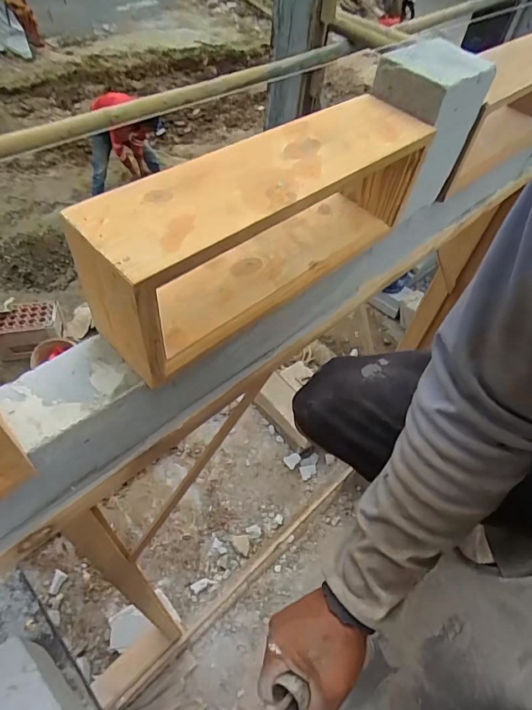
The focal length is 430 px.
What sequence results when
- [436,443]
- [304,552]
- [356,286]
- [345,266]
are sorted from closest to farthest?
[436,443] < [345,266] < [356,286] < [304,552]

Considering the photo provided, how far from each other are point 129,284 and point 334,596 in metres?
0.31

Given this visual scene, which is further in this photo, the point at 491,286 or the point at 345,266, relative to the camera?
the point at 345,266

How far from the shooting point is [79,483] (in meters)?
0.47

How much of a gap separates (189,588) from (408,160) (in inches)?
93.98

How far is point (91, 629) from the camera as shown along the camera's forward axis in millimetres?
2190

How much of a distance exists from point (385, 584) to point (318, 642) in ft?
0.24

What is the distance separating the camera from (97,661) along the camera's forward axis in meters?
2.11

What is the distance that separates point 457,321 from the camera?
0.33 meters

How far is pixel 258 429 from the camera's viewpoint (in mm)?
2891

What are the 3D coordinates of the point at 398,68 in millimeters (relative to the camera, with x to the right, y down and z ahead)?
(158, -341, 515)

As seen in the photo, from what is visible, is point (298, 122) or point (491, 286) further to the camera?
point (298, 122)

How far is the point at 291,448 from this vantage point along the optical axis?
9.332 ft

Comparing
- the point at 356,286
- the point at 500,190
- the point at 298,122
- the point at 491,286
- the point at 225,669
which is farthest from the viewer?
the point at 225,669

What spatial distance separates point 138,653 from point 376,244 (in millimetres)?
1881

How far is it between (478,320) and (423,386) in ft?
0.26

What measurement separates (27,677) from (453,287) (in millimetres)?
1388

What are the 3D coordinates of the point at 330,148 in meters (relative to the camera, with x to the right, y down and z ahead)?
(0.070, -0.221, 0.464)

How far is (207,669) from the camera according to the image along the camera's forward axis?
2.08m

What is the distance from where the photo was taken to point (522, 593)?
0.57m

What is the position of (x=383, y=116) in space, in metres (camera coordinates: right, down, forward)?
(0.140, -0.285, 0.517)

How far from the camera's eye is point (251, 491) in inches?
105.84
